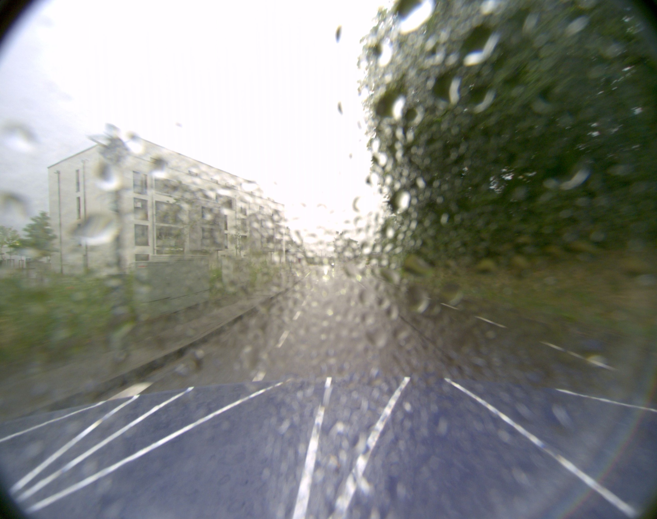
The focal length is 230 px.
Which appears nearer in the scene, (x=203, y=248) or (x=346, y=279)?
(x=346, y=279)

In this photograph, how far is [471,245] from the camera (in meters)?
11.2

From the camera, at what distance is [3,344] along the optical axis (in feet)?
11.5

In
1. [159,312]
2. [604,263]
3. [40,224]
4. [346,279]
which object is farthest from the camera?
[346,279]

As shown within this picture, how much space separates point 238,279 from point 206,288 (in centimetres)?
273

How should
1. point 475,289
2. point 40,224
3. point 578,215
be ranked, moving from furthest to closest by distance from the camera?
point 40,224
point 475,289
point 578,215

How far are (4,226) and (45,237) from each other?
99.9 feet

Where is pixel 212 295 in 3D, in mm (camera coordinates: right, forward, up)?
(-4290, 8448, -1222)

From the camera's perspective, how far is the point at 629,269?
5.94 meters

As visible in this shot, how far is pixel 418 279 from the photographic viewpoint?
15.5 metres

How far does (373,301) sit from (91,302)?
808cm

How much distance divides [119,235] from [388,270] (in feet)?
94.3

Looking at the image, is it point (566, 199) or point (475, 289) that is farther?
point (475, 289)

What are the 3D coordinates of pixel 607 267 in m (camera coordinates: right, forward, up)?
(7.83, 6.49, -0.16)

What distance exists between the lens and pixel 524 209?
31.0 feet

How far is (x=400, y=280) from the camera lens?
17.9 meters

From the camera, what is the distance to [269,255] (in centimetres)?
4509

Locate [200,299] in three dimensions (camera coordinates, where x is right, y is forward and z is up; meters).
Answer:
(-4.29, 7.65, -1.24)

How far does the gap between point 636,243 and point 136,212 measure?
3587 cm

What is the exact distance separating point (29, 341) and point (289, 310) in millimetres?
5429

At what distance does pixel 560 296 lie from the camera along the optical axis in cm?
647

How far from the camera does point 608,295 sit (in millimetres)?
5644

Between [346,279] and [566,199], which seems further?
[346,279]
